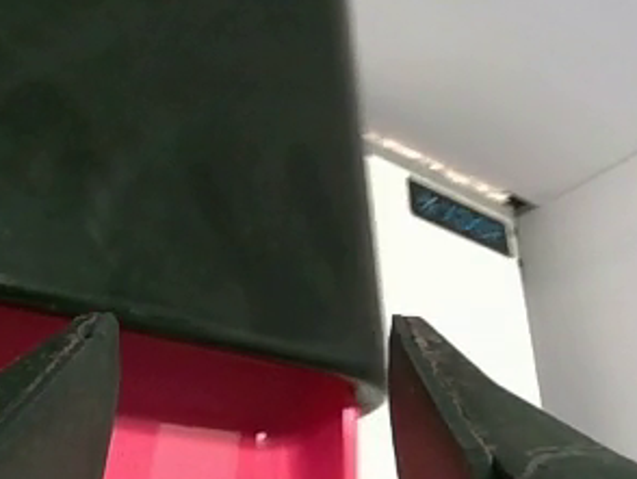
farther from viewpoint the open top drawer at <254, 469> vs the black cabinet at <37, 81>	the open top drawer
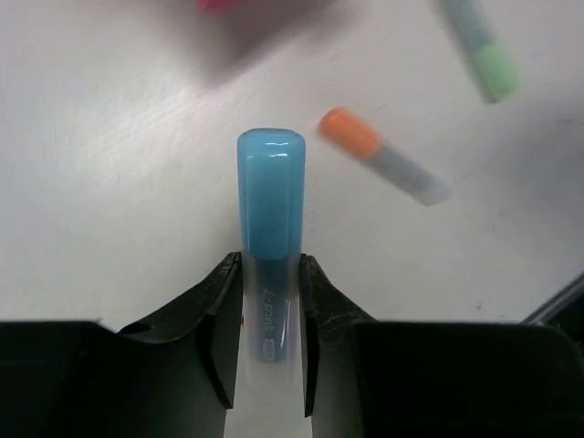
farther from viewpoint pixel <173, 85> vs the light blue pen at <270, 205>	pixel <173, 85>
